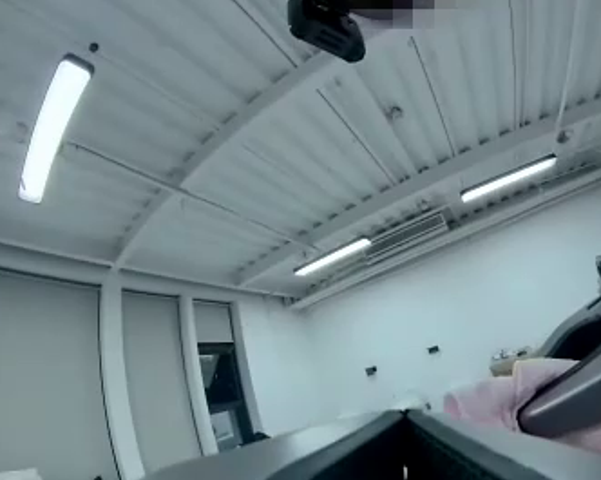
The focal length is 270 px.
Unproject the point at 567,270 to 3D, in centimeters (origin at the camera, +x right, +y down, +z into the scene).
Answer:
(354.5, 31.7, 251.5)

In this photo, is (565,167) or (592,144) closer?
(592,144)

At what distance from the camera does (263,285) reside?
4.420 meters

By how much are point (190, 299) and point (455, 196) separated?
3.761m

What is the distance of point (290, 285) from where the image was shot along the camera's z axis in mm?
4816

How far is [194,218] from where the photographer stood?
9.492 ft

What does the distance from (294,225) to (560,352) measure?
3.238m

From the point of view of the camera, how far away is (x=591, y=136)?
6.767ft

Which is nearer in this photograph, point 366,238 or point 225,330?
point 366,238

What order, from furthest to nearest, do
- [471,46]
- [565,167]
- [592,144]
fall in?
1. [565,167]
2. [592,144]
3. [471,46]

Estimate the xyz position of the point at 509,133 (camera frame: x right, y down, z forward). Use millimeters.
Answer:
(2040, -1212, 2214)

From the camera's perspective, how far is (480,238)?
3.452 m

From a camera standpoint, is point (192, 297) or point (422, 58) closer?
point (422, 58)

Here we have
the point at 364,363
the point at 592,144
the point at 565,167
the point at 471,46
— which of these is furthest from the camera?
the point at 364,363

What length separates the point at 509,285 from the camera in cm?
300.5

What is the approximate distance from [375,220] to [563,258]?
9.058 ft

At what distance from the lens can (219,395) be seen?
352.0cm

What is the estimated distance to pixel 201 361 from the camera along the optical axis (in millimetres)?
3590

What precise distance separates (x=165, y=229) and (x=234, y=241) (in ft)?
2.594

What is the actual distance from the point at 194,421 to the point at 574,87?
216.13 inches

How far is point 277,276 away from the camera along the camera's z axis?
444.2 cm

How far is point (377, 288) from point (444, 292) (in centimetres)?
112.1

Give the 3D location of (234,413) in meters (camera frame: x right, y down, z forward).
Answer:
(-1.061, 2.349, 3.519)
